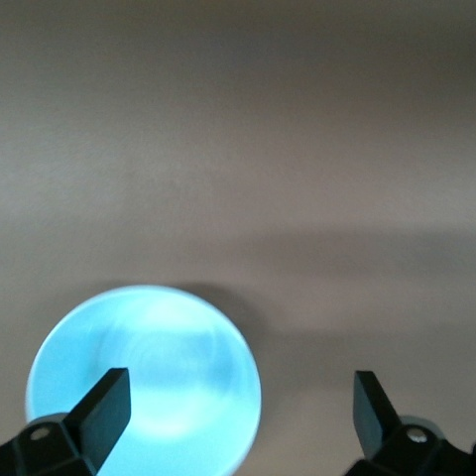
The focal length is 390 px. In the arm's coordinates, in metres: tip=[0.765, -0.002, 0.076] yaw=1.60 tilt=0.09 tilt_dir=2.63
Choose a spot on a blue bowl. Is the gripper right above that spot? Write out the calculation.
Blue bowl: pixel (146, 377)
Spot straight below the gripper: (247, 345)
Gap right in the image ≈ -0.061 m
Gap up in the image ≈ -0.025 m
Image right, in the arm's axes = (cos(yaw), sin(yaw)) = (cos(1.60), sin(1.60)) = (-0.029, 1.000)
Image up, in the arm's axes = (-sin(yaw), cos(yaw)) = (-1.000, -0.029)
Move = gap right * image right + gap up * image up = -0.061 * (-0.029, 1.000) + (-0.025) * (-1.000, -0.029) = (0.027, -0.060) m
Target = tip + move = (0.765, -0.002) + (0.027, -0.060) = (0.792, -0.062) m
Distance to move = sqrt(0.027^2 + (-0.060)^2) = 0.066 m
Lined up (within 0.02 m)? 0.066 >= 0.02, so no
